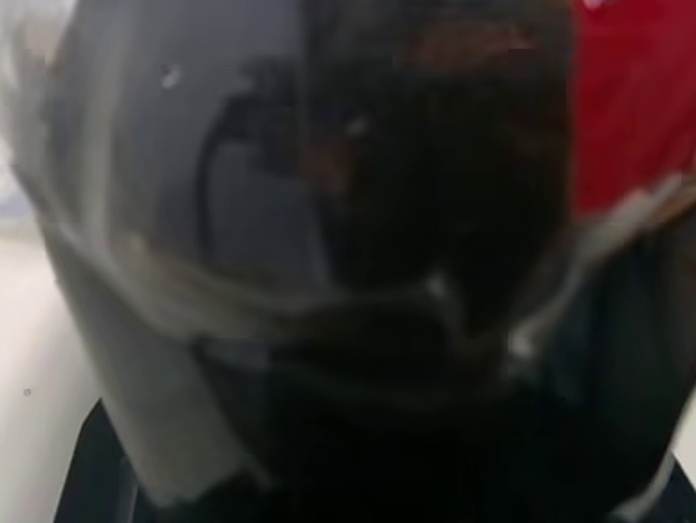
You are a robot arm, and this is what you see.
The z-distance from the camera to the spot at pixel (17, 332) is 14.8 cm.
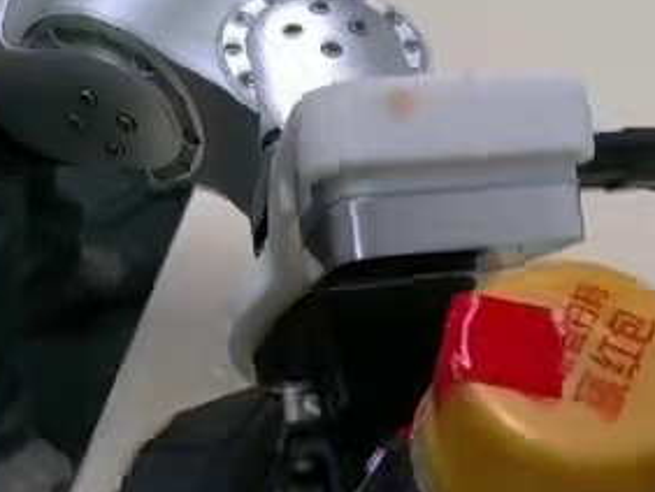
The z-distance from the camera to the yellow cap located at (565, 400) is 8.4 cm.
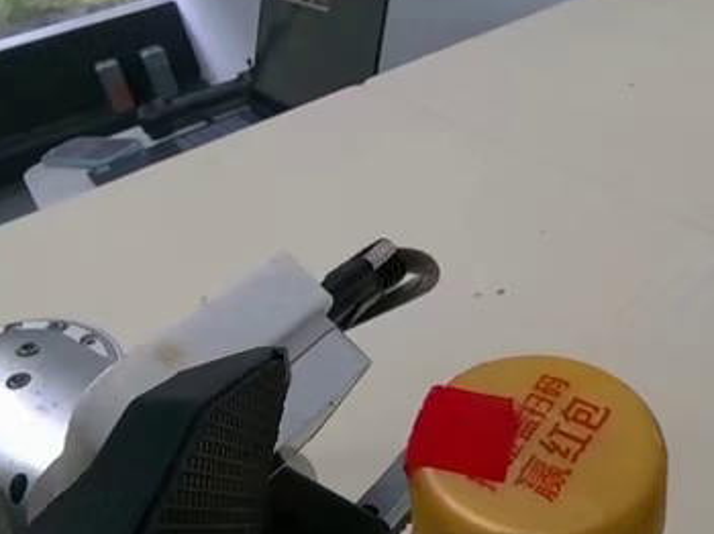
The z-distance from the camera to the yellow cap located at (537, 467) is 8.2 cm.
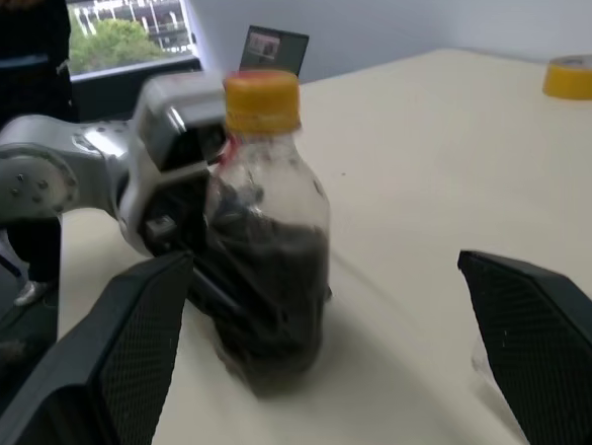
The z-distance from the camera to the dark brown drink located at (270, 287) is 18.0 cm.
